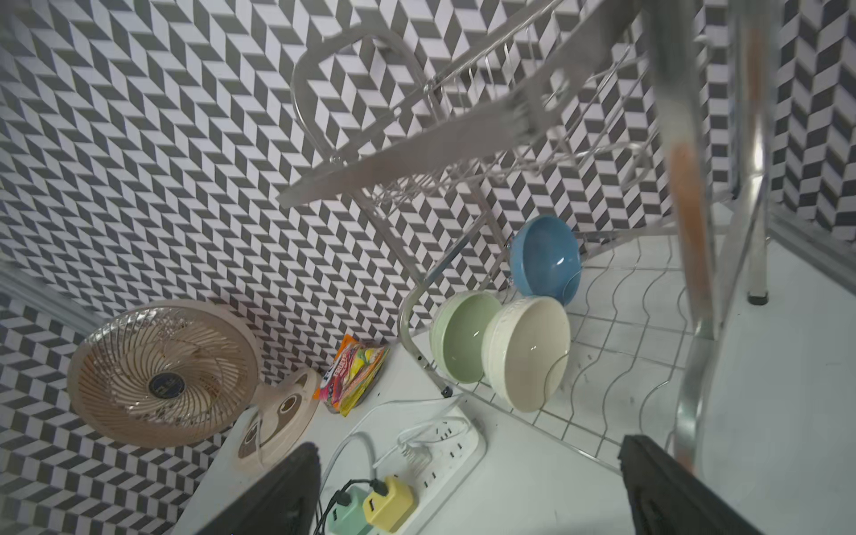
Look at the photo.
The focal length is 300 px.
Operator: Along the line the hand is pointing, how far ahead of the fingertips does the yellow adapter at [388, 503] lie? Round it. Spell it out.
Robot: twelve centimetres
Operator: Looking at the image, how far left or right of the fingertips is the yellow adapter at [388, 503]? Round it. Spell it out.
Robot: left: six centimetres
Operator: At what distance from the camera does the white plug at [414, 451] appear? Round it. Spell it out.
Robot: forty centimetres
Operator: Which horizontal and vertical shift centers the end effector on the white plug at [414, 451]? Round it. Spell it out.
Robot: left: four centimetres and down: twenty-nine centimetres
